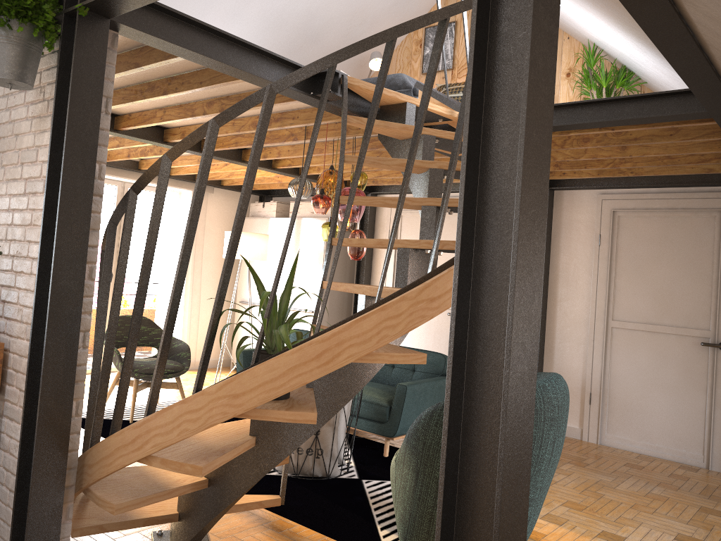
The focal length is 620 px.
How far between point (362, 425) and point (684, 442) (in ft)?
9.08

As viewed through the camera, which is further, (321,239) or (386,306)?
(321,239)

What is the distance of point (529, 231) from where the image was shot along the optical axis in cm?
124

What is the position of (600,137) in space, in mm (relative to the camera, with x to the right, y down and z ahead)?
(1635, -729, 4256)

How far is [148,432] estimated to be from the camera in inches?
91.1

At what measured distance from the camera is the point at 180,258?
2.38 m

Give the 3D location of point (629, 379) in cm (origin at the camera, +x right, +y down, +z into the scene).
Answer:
(241, 121, 559)

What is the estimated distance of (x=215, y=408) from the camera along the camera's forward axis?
7.30 ft

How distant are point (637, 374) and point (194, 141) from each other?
15.4 ft

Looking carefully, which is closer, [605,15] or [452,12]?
[452,12]

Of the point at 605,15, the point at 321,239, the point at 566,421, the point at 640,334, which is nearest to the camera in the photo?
the point at 566,421

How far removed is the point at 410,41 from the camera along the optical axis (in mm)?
7410

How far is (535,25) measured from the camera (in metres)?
1.24

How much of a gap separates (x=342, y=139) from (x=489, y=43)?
2077mm

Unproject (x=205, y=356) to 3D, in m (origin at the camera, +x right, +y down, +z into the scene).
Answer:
(-0.58, 0.42, 2.32)

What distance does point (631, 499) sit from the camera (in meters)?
4.24

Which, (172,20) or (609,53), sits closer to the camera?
(172,20)

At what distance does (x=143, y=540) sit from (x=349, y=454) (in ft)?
6.52

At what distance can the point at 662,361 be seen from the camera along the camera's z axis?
5437 millimetres

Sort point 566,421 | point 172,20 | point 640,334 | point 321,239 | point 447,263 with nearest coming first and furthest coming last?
1. point 447,263
2. point 172,20
3. point 566,421
4. point 640,334
5. point 321,239

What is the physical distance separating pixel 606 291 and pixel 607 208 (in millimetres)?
773

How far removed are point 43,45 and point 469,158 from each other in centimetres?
212

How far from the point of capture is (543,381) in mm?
2987
